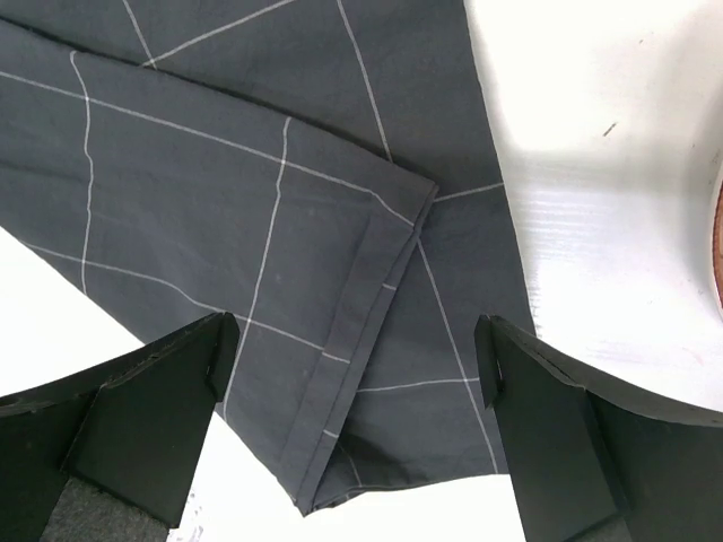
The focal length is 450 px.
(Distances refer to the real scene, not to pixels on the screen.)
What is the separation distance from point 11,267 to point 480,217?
26.3 centimetres

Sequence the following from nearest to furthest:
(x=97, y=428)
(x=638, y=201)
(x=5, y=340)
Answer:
1. (x=97, y=428)
2. (x=638, y=201)
3. (x=5, y=340)

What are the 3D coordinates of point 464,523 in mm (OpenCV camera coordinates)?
(60, 164, 282)

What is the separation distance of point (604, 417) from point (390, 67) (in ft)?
0.53

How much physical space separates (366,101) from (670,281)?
6.43 inches

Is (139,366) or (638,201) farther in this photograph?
(638,201)

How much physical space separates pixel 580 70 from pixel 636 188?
0.06 metres

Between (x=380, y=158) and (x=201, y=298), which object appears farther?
(x=201, y=298)

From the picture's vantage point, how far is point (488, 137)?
0.627ft

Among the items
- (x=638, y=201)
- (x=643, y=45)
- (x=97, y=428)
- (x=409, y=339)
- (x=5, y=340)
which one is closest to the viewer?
(x=97, y=428)

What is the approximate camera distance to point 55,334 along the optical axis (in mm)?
268

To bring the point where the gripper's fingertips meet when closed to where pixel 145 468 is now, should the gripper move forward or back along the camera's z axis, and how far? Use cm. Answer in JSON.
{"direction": "back", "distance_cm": 5.2}

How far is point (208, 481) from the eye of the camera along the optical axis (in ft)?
0.98

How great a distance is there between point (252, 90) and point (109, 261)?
12.3cm

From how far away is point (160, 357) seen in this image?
104 mm

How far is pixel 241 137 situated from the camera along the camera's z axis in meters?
0.20

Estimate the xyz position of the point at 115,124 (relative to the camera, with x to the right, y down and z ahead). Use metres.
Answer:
(-0.122, -0.068, 0.210)

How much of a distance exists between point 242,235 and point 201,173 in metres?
0.04

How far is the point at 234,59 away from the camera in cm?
19.3

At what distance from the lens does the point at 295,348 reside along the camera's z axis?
0.24 metres

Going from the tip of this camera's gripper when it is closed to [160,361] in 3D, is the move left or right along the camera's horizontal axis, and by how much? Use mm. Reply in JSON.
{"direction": "left", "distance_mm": 43}

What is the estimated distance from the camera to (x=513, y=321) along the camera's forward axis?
220 millimetres

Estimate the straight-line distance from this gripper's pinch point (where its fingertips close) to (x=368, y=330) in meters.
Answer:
0.08

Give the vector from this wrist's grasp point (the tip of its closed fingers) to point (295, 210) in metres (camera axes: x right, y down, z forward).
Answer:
(-0.031, -0.046, 0.064)

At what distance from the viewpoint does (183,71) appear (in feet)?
0.65

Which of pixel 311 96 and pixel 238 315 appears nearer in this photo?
pixel 311 96

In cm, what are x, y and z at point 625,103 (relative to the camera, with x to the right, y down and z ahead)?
(10.4, -6.8, 18.1)
